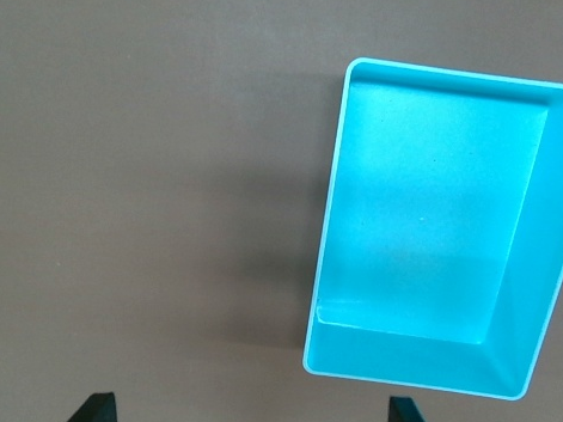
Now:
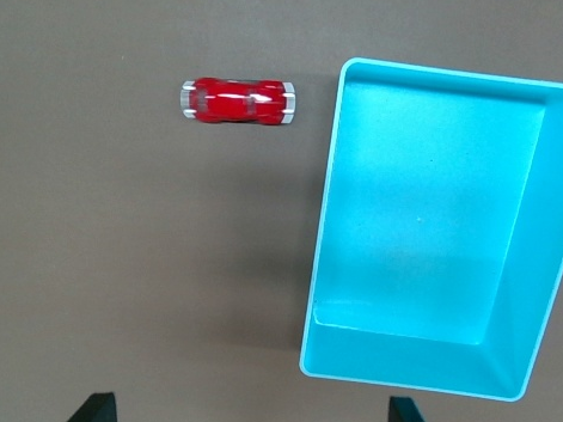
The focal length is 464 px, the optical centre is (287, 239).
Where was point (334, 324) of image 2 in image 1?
[337, 323]
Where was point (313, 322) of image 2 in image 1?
[317, 320]
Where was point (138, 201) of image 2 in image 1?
[142, 199]
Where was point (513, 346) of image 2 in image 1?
[515, 345]
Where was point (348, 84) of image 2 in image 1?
[353, 84]
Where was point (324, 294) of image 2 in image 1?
[328, 293]
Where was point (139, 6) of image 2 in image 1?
[145, 6]
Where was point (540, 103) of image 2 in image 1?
[543, 104]
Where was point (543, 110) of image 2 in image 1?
[546, 111]
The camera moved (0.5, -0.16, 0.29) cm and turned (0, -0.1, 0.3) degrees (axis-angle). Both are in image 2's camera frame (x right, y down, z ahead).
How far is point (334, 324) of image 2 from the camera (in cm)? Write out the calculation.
Match in image 1: (337, 323)
Lens distortion: small
Corrected for the turn = (337, 323) rotated by (0, 0.1, -0.3) degrees = (338, 323)
Shift in x = 338 - 334 = 4 px, too small to triangulate
Estimated depth: about 58.5 cm
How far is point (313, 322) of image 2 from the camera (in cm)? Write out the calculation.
Match in image 1: (317, 320)
Lens distortion: small
Corrected for the turn = (317, 320) rotated by (0, 0.1, -0.3) degrees = (318, 320)
Shift in x = 318 - 313 = 5 px, too small to triangulate
Estimated depth: about 58.2 cm
